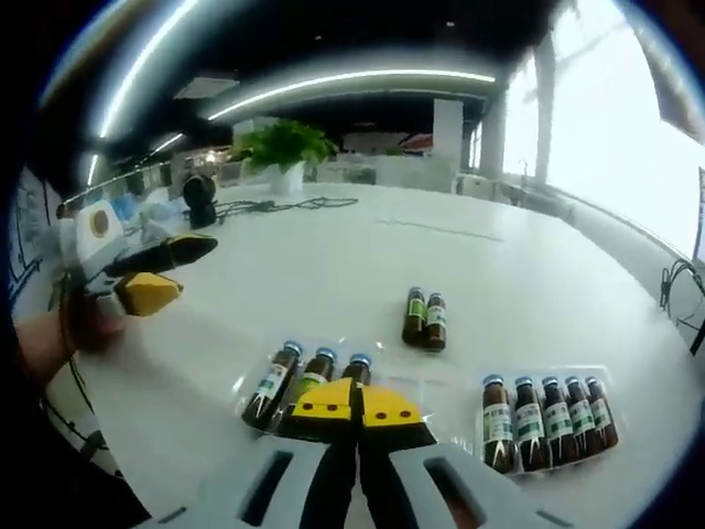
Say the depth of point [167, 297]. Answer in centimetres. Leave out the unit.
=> 12.5
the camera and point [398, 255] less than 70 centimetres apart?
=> Yes
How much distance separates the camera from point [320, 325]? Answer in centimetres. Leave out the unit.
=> 20.7
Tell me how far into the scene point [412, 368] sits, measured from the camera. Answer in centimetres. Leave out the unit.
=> 16.4
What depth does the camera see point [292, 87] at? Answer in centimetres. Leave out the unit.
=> 343.7
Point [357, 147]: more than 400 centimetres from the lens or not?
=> Yes
